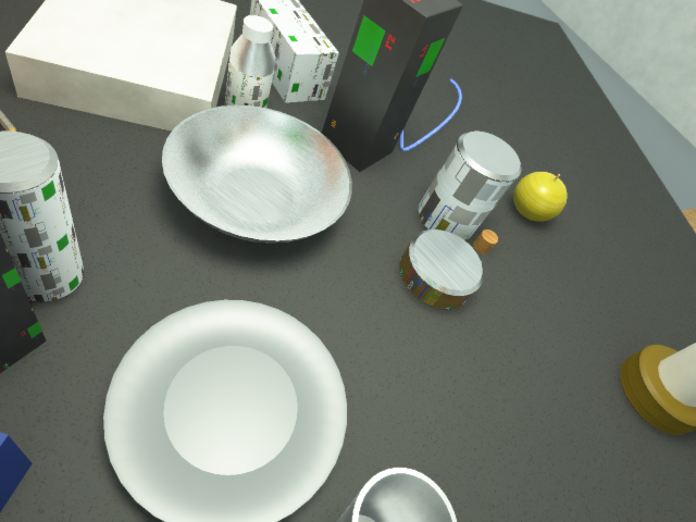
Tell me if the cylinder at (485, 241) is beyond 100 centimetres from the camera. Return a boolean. false
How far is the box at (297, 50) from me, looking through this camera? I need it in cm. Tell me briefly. Looks like 57.2 centimetres.
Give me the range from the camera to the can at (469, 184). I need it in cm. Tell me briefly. Looks like 49.0 centimetres.
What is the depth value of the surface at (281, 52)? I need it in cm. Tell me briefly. Around 59.8 centimetres.
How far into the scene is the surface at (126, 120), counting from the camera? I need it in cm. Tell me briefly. 51.8 centimetres from the camera.
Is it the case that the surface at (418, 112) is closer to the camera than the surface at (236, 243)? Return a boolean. false
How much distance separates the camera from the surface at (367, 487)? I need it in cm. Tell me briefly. Close to 28.1 centimetres.
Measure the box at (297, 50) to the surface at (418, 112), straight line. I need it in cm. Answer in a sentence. I get 21.4 centimetres.
